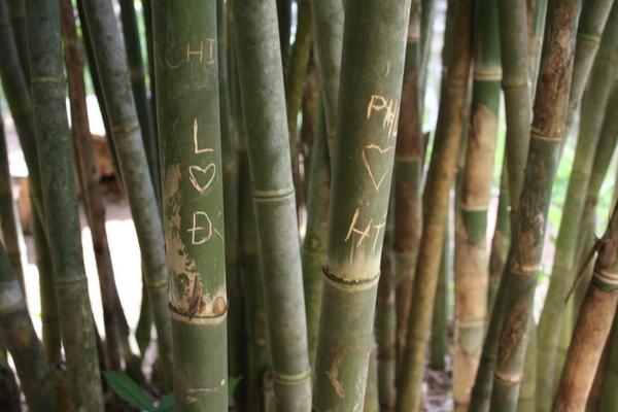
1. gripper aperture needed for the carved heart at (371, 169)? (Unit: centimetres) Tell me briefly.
About 5 cm across.
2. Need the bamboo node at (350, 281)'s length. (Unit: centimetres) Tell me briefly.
Around 8 cm, longest side.
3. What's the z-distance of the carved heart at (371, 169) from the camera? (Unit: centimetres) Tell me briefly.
Looks like 154 cm.
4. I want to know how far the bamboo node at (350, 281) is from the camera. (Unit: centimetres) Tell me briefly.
164 cm, roughly.
